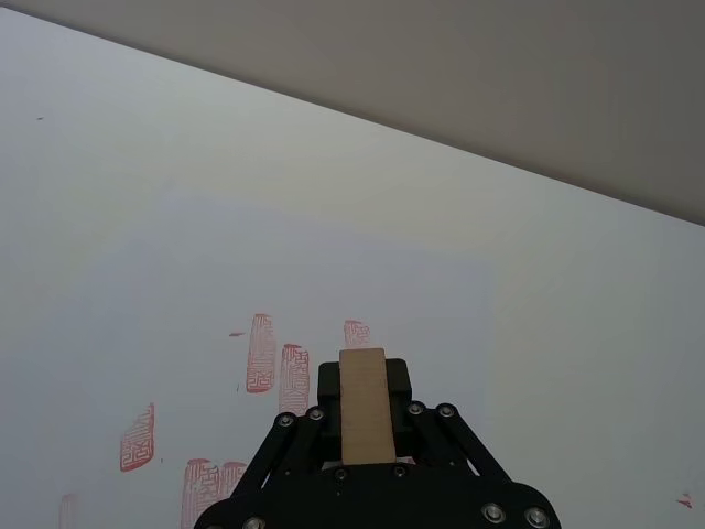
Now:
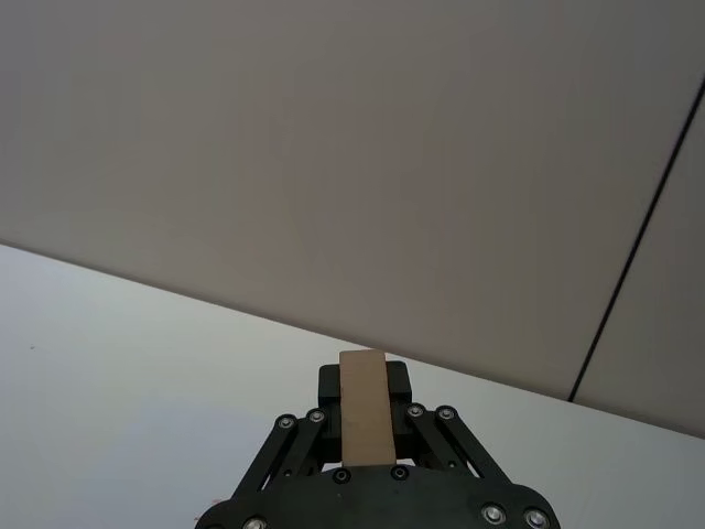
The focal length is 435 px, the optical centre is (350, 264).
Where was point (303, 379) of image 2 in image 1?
[391, 162]
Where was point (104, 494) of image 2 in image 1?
[120, 274]
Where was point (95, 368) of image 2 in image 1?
[110, 128]
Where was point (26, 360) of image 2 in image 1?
[22, 113]
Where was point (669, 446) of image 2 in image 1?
out of view
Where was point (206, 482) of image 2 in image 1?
[260, 273]
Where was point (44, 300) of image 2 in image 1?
[44, 47]
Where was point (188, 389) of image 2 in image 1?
[234, 161]
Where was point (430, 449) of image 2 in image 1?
on the gripper
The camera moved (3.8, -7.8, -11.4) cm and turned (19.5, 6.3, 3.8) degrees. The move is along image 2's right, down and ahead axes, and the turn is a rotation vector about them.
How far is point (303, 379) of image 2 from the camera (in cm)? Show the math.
In image 1: (391, 162)
Lens distortion: small
Corrected for the turn = (391, 162) rotated by (-19.5, -6.3, -3.8) degrees = (340, 311)
Parallax in y = 311 − 379 = -68 px
Pixels from centre = 311 − 264 = 47 px
Depth = (focal length × move down − pixels from centre × move ahead) / parallax = (435 × (-7.8) − 47 × (-11.4)) / (-68) = (-3393 − (-535.8)) / (-68) = -2857.2 / (-68) = 42.0 cm
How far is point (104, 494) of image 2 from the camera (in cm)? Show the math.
In image 1: (120, 274)
Lens distortion: small
Corrected for the turn = (120, 274) rotated by (-19.5, -6.3, -3.8) degrees = (39, 456)
Parallax in x = 39 − 104 = -65 px
Pixels from centre = 39 − 350 = -311 px
Depth = (focal length × move right − pixels from centre × move ahead) / parallax = (435 × 3.8 − (-311) × (-11.4)) / (-65) = (1653 − 3545.4) / (-65) = -1892.4 / (-65) = 29.1 cm
